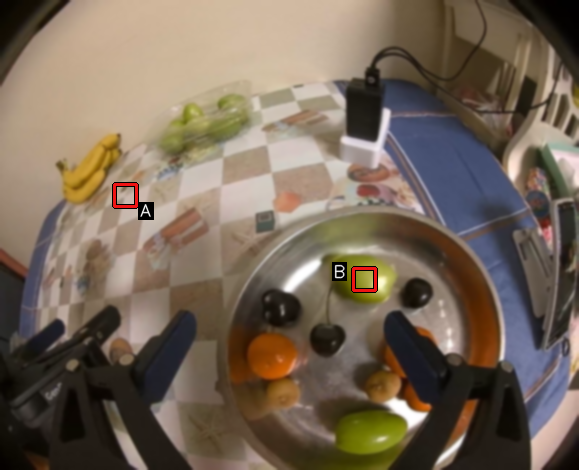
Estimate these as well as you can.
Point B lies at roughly 15.4 centimetres from the camera.
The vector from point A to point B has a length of 40.2 centimetres.
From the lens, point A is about 31.3 centimetres away.
